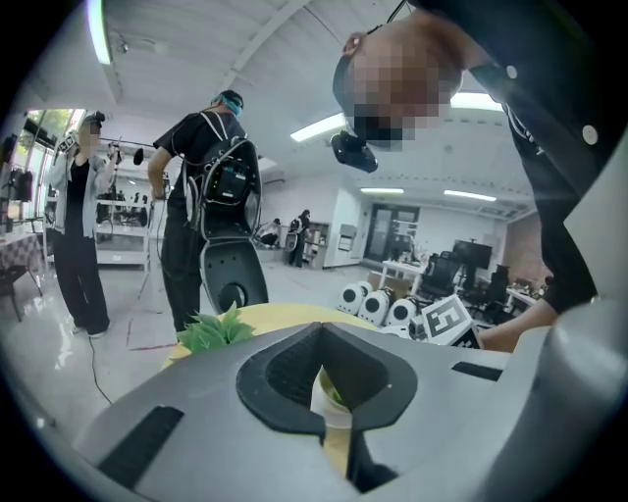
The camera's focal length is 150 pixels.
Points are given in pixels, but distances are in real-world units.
distance from the spot at pixel (287, 165) to the spot at pixel (281, 201) is roughly 4.8 ft
The scene depth at the spot at pixel (304, 145) is 9.4 ft.
The estimated depth of the spot at pixel (281, 201) from the camera is 16.8 ft.
The scene depth at the spot at pixel (288, 186) is 16.2 ft.
The spot at pixel (287, 165) lies at roughly 12.9 ft from the camera.
The camera is separated from the spot at pixel (279, 143) by 9.5 ft.
